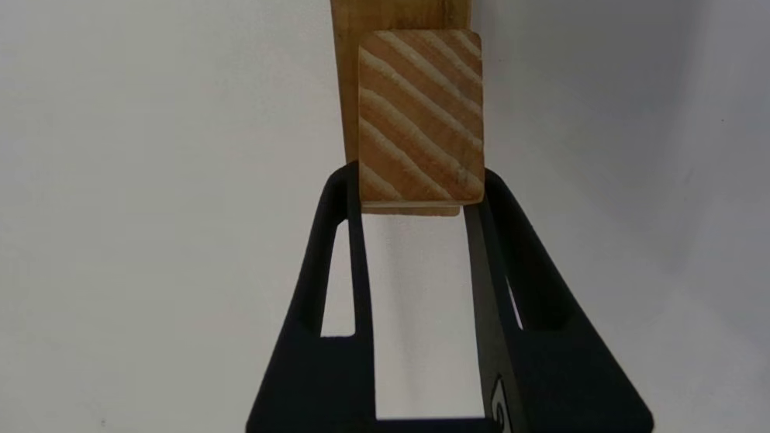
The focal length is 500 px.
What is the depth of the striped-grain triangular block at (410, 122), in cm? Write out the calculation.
True span: about 2.3 cm
Edges: (357, 122), (482, 122)
Apparent span = 482 - 357 = 125 px
Depth = focal length * true span / apparent span = 500 * 2.3 / 125 = 9.2 cm
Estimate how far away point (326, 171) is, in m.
0.181
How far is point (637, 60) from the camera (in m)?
0.142
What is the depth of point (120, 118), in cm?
18.0
